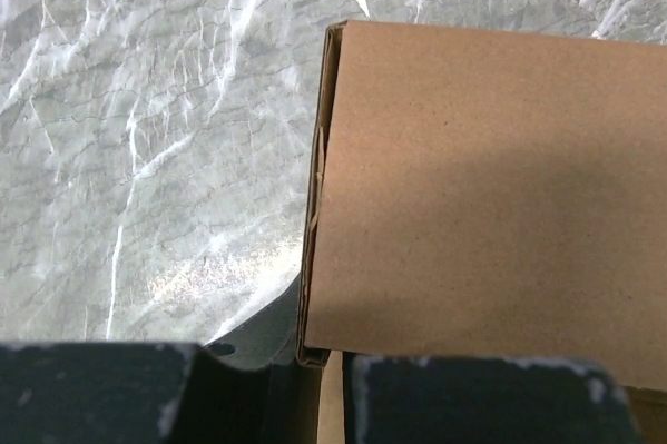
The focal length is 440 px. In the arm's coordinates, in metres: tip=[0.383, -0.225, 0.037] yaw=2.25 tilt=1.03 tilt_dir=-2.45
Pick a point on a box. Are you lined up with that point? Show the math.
Box: pixel (510, 197)
Where the gripper would land if lowered vertically: (337, 271)
Error right in the picture ≈ 0.033 m
Error up in the picture ≈ 0.011 m
Picture right, in the arm's axes = (cos(yaw), sin(yaw)) = (cos(2.25), sin(2.25)) = (-0.628, 0.778)
Picture up, in the arm's axes = (-sin(yaw), cos(yaw)) = (-0.778, -0.628)
Move = error right × picture right + error up × picture up = 0.033 × (-0.628, 0.778) + 0.011 × (-0.778, -0.628) = (-0.029, 0.019) m
New position = tip + move = (0.383, -0.225) + (-0.029, 0.019) = (0.354, -0.206) m
Length of the move = √((-0.029)² + 0.019²) = 0.035 m
Lined up (within 0.02 m)? 0.035 ≥ 0.02, so no
